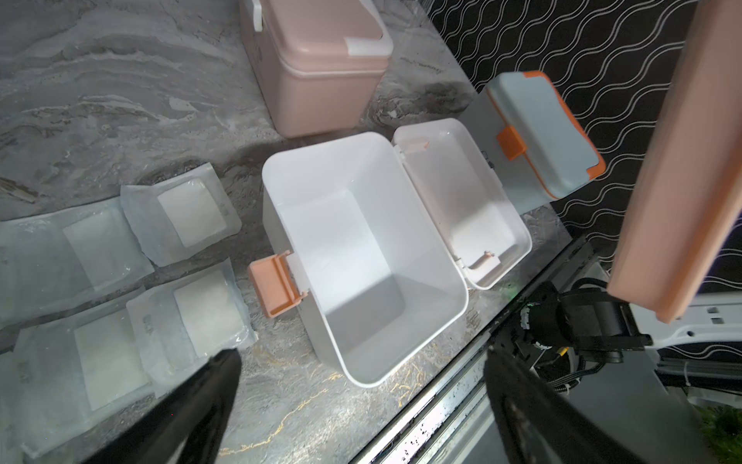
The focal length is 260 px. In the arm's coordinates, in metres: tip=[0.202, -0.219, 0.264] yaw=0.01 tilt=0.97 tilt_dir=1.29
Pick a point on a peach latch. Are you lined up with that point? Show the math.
Peach latch: at (269, 274)
Where the gripper would land if it went straight down: (284, 356)
Error right in the image ≈ -0.034 m
Error up in the image ≈ 0.059 m
Image right, in the arm's axes = (cos(yaw), sin(yaw)) = (cos(0.01), sin(0.01)) = (1.000, 0.010)
Image up, in the arm's axes = (-sin(yaw), cos(yaw)) = (-0.010, 1.000)
Move = error right · image right + error up · image up = -0.034 · (1.000, 0.010) + 0.059 · (-0.010, 1.000) = (-0.035, 0.059) m
Target = tip + move = (0.202, -0.219) + (-0.035, 0.059) = (0.167, -0.160) m
Distance to move = √((-0.035)² + 0.059²) = 0.069 m
Lined up (within 0.02 m)? 0.069 ≥ 0.02, so no
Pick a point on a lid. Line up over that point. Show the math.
Lid: at (542, 134)
Where the gripper would land if it went straight down: (284, 356)
Error right in the image ≈ 0.330 m
Error up in the image ≈ 0.290 m
Image right, in the arm's axes = (cos(yaw), sin(yaw)) = (cos(0.01), sin(0.01)) = (1.000, 0.010)
Image up, in the arm's axes = (-sin(yaw), cos(yaw)) = (-0.010, 1.000)
Move = error right · image right + error up · image up = 0.330 · (1.000, 0.010) + 0.290 · (-0.010, 1.000) = (0.327, 0.293) m
Target = tip + move = (0.202, -0.219) + (0.327, 0.293) = (0.529, 0.074) m
Distance to move = √(0.327² + 0.293²) = 0.439 m
Already lined up (within 0.02 m)? 0.439 ≥ 0.02, so no
